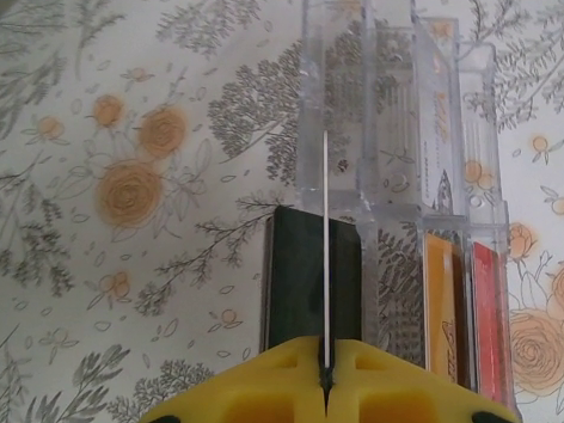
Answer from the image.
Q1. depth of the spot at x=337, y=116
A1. 27.1 cm

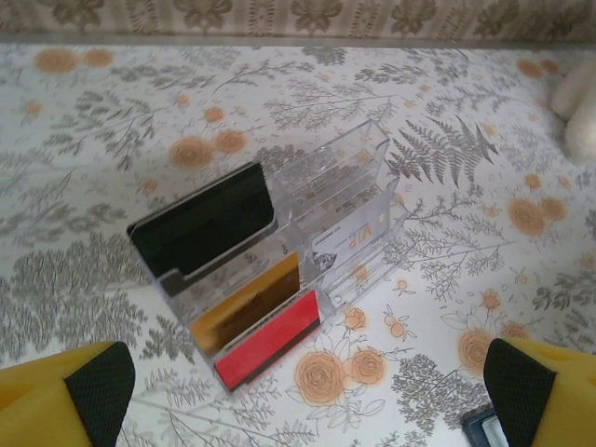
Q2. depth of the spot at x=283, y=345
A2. 27.2 cm

